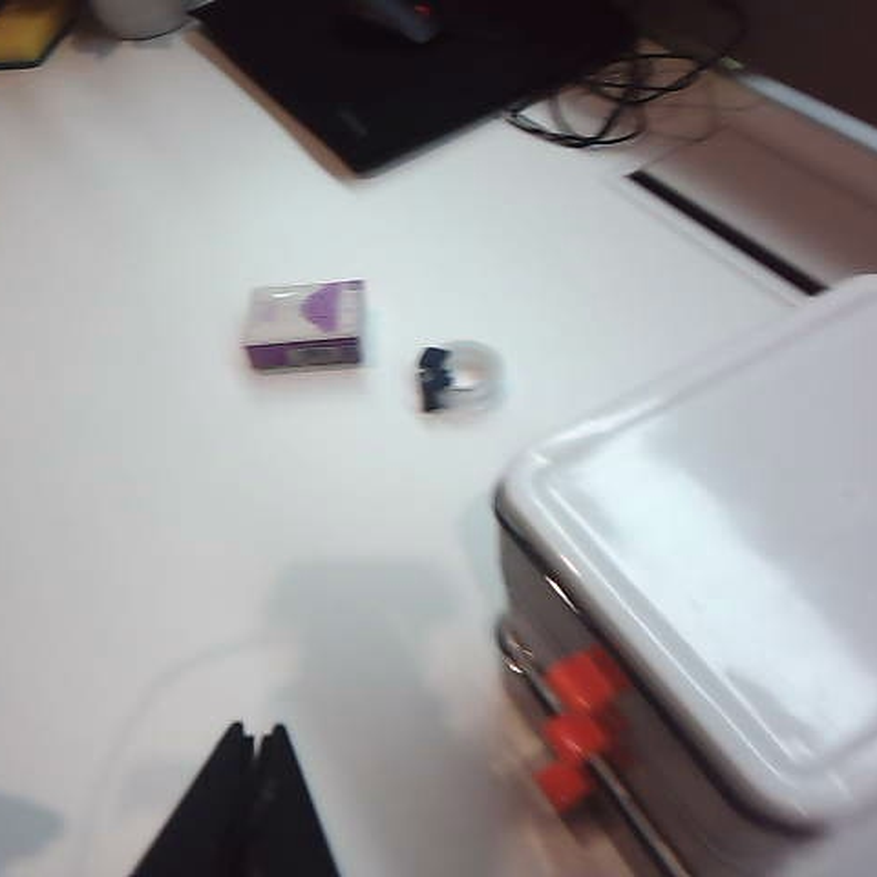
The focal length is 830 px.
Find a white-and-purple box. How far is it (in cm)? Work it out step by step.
Position in the image: (300, 327)
Edge pixels: (246, 329), (361, 321)
Apparent size = √((361 - 246)² + (329 - 321)²) = 115 px
True size ≈ 7.9 cm
Depth = focal length · true size / apparent size = 830 · 7.9 / 115 = 57.0 cm
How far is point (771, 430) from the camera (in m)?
0.281
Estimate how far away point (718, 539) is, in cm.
25.7
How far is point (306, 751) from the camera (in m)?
0.392
